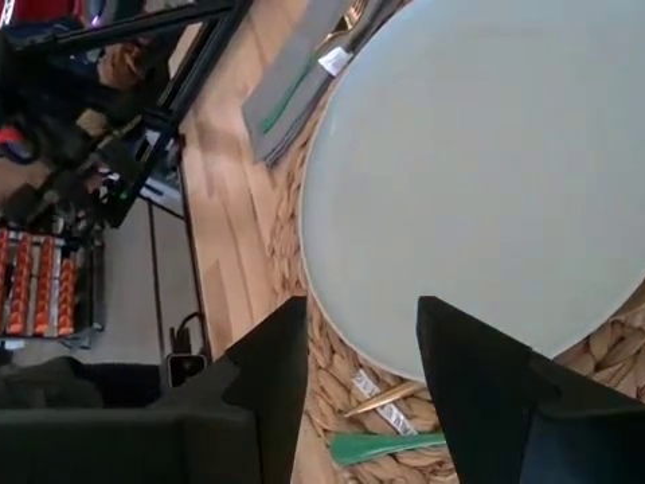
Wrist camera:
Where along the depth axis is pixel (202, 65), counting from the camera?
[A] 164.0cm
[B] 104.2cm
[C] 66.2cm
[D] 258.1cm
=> C
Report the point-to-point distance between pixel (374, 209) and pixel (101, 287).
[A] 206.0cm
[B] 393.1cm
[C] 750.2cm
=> B
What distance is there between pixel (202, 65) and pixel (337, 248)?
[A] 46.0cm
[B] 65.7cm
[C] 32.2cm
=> A
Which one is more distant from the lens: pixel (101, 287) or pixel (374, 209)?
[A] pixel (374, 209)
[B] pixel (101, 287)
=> B
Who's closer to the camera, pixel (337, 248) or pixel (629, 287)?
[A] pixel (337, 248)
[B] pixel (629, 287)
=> B
